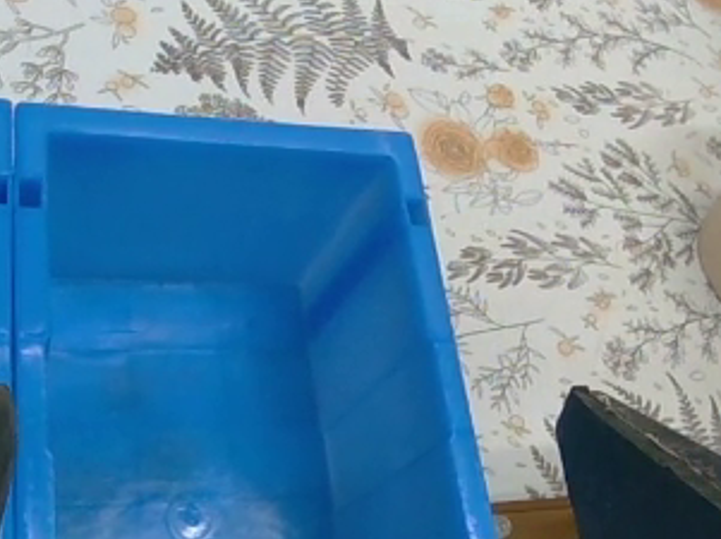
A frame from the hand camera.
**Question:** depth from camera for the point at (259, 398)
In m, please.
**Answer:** roughly 0.419 metres

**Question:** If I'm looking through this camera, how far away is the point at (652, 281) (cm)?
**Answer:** roughly 54.7 centimetres

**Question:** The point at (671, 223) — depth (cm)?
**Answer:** roughly 57.4 centimetres

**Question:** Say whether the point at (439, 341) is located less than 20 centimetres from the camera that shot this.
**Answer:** no

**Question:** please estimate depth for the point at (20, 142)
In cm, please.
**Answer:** roughly 31.0 centimetres

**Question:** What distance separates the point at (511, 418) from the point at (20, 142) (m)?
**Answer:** roughly 0.272 metres

